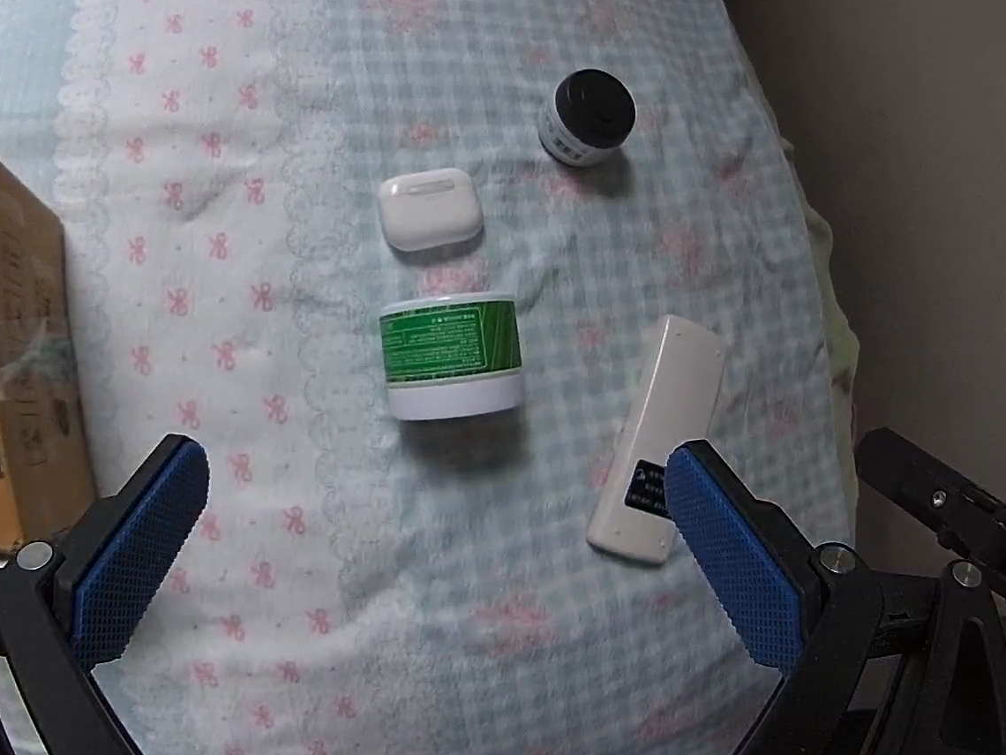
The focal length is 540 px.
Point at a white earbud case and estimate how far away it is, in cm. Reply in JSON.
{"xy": [431, 207], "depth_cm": 32.5}
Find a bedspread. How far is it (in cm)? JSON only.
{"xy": [228, 11], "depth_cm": 31.6}
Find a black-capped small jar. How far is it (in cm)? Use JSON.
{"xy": [585, 117], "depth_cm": 33.6}
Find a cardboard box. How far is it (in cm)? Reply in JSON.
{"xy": [27, 320], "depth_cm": 20.2}
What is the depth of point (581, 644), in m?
0.303
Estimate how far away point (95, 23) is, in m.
0.283
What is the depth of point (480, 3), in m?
0.383
